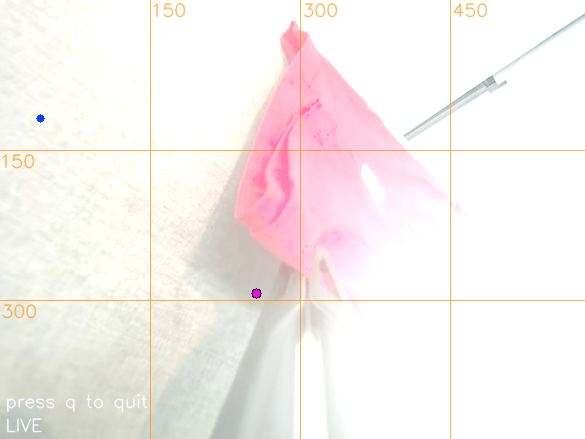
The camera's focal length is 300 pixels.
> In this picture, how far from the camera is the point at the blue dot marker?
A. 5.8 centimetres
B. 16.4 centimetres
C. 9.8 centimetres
C. 9.8 centimetres
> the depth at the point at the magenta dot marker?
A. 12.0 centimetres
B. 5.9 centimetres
A. 12.0 centimetres
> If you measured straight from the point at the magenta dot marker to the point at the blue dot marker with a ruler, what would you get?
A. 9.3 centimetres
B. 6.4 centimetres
A. 9.3 centimetres
